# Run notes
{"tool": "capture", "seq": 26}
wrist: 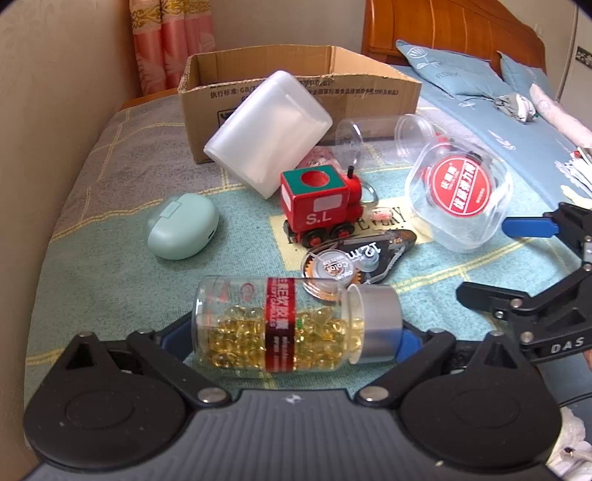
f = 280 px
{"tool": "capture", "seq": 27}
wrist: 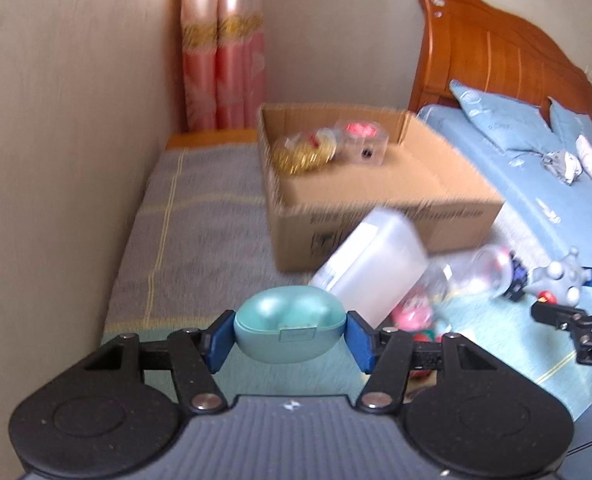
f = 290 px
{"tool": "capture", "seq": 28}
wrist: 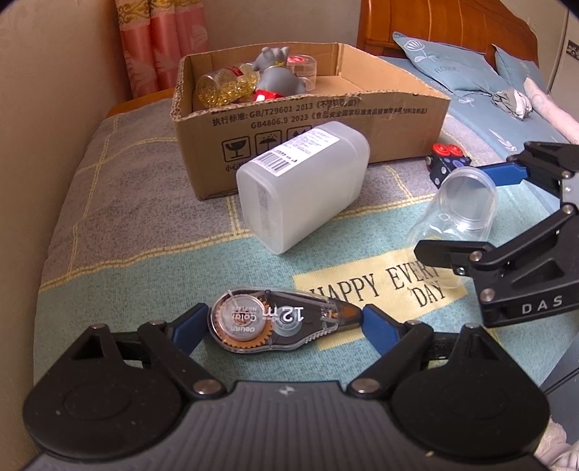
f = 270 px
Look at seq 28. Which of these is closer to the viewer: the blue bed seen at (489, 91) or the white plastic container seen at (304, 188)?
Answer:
the white plastic container
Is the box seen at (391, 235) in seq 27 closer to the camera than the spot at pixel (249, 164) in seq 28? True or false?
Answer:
false
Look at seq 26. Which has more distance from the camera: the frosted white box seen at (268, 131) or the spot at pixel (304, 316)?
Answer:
the frosted white box seen at (268, 131)
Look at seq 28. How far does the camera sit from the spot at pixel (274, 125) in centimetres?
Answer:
17.9 centimeters
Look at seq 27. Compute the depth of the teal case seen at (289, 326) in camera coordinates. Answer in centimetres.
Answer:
12.3 centimeters
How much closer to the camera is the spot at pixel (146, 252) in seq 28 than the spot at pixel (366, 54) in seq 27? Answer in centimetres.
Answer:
89.4 centimeters
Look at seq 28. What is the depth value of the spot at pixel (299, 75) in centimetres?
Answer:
30.7 centimeters
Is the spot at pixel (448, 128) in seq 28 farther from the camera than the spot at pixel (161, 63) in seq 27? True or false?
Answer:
false
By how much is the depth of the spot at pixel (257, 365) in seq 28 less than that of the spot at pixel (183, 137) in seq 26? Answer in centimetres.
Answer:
14.5 centimeters
